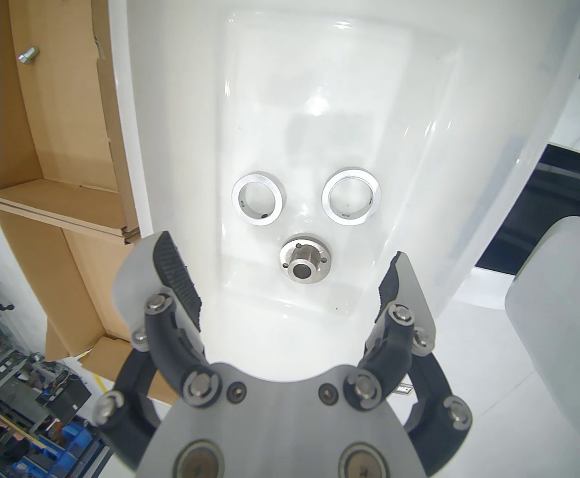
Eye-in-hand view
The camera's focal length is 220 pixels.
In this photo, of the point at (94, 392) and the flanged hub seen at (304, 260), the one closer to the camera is the flanged hub seen at (304, 260).
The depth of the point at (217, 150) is 20.2 cm.
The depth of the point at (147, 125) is 20.1 cm.
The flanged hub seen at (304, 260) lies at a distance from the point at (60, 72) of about 32.0 cm.
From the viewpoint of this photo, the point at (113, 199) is 23.4 cm away.
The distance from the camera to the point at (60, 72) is 19.8 cm.
